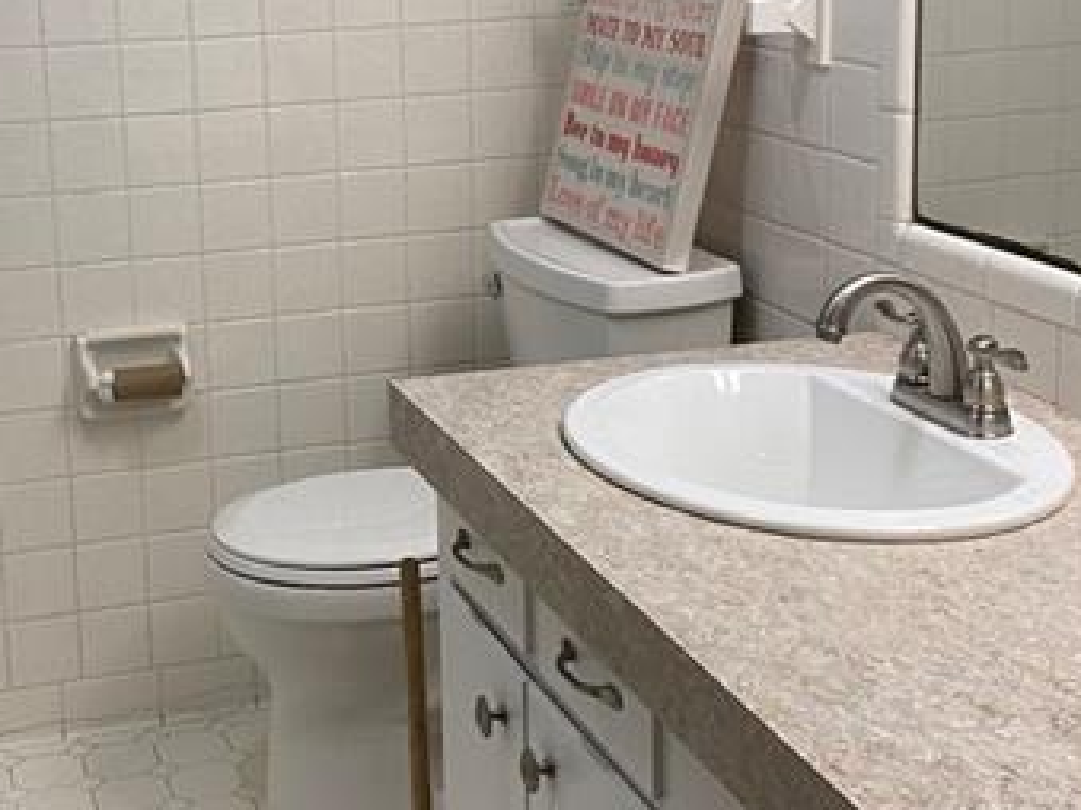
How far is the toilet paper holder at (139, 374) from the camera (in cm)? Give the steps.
Edge pixels: (71, 373), (192, 373)
Physical size: about 18.7 cm
Apparent size = 192 - 71 = 121 px
Focal length: about 1780 px
Distance = focal length * physical size / apparent size = 1780 * 18.7 / 121 = 275.1 cm
